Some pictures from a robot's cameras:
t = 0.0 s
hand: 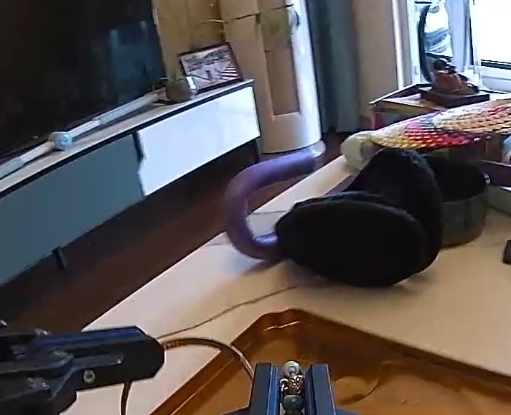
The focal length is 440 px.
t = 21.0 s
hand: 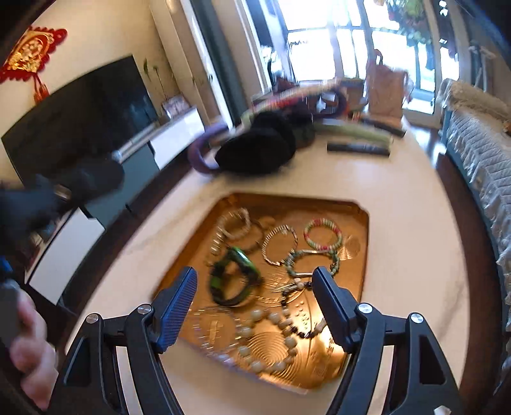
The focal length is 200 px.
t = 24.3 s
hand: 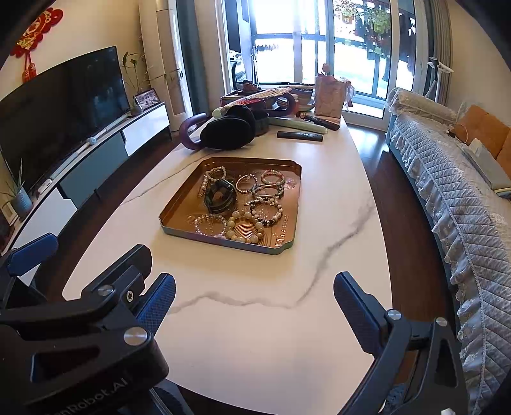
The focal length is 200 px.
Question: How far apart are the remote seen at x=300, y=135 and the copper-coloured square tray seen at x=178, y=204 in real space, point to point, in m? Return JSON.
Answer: {"value_m": 0.43}

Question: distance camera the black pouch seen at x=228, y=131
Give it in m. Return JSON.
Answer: {"value_m": 0.48}

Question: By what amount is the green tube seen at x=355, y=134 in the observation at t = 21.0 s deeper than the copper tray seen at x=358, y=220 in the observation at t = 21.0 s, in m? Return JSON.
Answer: {"value_m": 0.17}

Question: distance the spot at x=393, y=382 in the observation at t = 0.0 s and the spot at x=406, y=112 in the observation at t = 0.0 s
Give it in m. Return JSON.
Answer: {"value_m": 0.57}

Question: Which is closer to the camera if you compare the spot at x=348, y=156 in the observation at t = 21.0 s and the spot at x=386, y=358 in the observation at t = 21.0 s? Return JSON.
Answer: {"value": "spot at x=386, y=358 in the observation at t = 21.0 s"}

